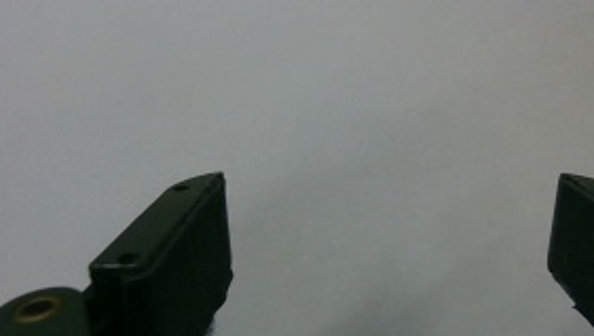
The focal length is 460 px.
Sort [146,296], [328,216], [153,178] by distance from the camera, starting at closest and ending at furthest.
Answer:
[146,296]
[328,216]
[153,178]

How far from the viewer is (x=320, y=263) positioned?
0.153 metres

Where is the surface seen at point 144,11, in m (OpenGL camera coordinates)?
(-0.079, 0.083, -0.254)

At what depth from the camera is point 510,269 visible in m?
0.139

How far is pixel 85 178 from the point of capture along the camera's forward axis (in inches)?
7.63

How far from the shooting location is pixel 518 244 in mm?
143

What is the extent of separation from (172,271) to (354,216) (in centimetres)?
9.7

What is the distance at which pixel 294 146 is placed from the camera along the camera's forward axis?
0.603 feet

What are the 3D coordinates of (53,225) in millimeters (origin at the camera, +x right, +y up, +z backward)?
(-90, -21, -183)

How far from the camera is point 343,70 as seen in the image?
204mm

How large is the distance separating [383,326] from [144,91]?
0.149 metres

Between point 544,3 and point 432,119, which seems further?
point 544,3

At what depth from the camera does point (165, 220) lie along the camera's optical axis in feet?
0.257

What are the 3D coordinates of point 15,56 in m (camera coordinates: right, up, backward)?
(-0.141, 0.057, -0.250)

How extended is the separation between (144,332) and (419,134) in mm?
134

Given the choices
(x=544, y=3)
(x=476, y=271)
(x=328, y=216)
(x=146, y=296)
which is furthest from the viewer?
(x=544, y=3)

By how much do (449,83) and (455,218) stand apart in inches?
2.56

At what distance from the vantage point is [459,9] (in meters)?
0.214

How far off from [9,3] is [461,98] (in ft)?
0.845

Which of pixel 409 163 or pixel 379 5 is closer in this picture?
pixel 409 163

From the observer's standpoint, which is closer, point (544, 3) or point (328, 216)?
point (328, 216)

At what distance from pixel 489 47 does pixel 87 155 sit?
7.03 inches

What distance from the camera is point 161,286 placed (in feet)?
0.225
